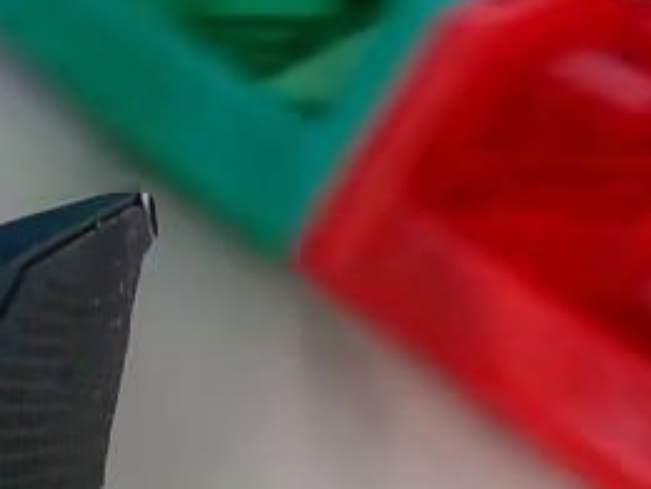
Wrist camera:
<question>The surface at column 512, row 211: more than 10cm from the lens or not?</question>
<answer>Yes.</answer>
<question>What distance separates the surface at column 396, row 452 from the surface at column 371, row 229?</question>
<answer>~5cm</answer>
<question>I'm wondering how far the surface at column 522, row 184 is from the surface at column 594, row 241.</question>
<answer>My estimate is 3cm.</answer>
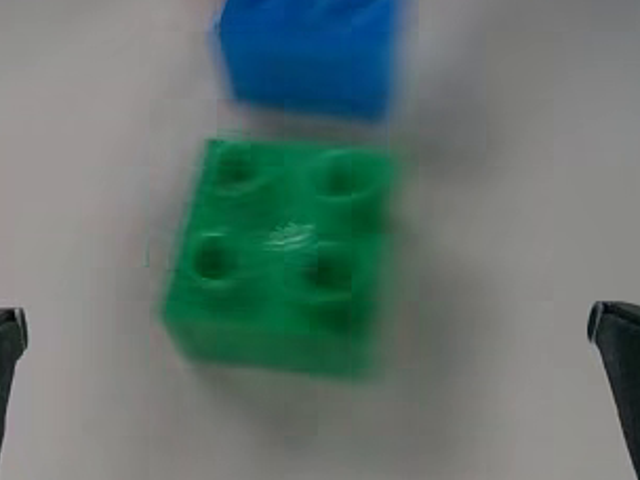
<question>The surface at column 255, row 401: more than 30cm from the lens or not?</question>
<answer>No.</answer>
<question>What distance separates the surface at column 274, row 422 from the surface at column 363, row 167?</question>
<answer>~5cm</answer>
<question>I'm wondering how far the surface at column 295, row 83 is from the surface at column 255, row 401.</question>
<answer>My estimate is 6cm.</answer>
